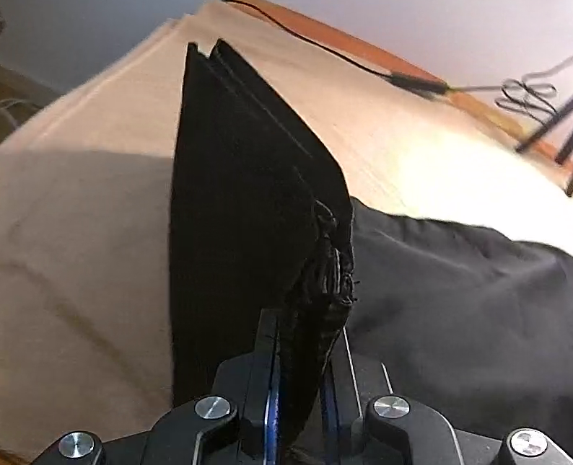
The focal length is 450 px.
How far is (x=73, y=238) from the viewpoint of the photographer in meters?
0.20

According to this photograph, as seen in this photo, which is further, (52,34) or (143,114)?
(52,34)

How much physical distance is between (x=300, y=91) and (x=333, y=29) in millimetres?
218

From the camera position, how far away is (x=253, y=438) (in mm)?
74

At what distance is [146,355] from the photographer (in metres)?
0.17

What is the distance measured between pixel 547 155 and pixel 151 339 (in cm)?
51.7

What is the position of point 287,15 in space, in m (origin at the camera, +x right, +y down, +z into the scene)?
(0.000, -0.261, 0.494)

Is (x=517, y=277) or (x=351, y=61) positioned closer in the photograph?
(x=517, y=277)

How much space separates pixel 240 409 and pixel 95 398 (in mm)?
96

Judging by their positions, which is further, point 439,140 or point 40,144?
point 439,140

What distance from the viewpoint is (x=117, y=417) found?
14.5 centimetres

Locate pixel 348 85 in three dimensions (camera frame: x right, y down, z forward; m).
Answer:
(0.058, -0.138, 0.401)

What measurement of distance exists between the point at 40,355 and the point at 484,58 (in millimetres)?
585

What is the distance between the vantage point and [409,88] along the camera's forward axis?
1.488ft

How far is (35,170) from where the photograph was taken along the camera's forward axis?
0.678 ft

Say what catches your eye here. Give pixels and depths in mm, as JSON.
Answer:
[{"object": "black pants", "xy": [512, 305], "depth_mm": 242}, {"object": "beige blanket", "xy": [36, 247], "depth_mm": 183}]

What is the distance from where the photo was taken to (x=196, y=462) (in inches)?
2.56

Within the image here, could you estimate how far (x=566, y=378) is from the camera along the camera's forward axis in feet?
0.67
